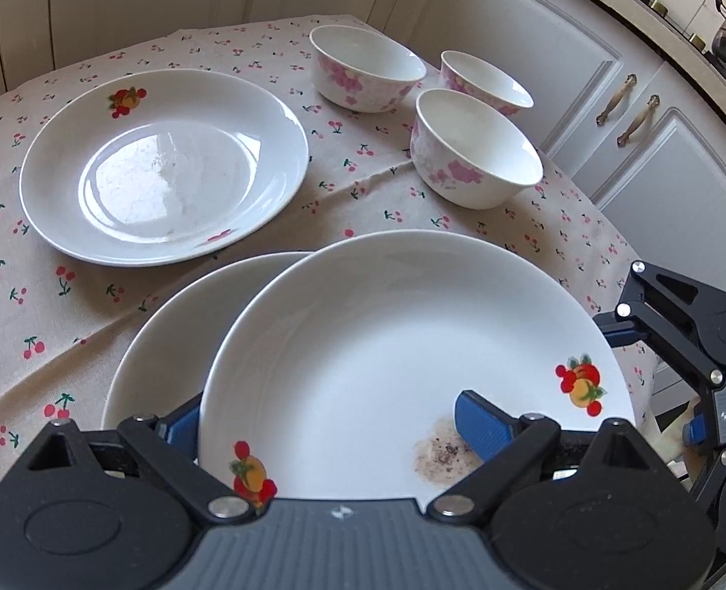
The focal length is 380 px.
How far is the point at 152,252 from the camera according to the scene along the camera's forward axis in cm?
17.1

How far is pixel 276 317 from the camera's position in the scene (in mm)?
144

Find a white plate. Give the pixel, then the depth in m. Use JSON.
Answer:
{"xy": [397, 349], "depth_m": 0.172}

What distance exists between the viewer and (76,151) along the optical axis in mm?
188

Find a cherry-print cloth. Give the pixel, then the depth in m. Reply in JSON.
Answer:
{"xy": [26, 287], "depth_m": 0.148}

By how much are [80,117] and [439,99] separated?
0.886 ft

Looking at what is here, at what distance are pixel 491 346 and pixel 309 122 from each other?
22.4 cm

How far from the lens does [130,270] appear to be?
17.6 centimetres

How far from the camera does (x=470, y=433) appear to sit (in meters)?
0.137

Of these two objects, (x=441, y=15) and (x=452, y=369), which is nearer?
(x=452, y=369)

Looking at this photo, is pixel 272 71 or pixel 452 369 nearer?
pixel 452 369

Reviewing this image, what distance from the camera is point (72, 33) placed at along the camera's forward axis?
0.347 metres

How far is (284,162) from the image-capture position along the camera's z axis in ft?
0.731

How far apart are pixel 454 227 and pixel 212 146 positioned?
184 millimetres

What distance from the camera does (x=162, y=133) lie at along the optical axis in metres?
0.232

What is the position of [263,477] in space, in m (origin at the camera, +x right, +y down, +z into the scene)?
(-0.035, 0.066, 0.125)

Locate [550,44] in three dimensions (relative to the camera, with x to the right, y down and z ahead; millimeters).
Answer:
(390, -511, 591)

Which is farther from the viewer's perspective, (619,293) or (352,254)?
(619,293)

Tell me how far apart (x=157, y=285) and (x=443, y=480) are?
16.6 centimetres
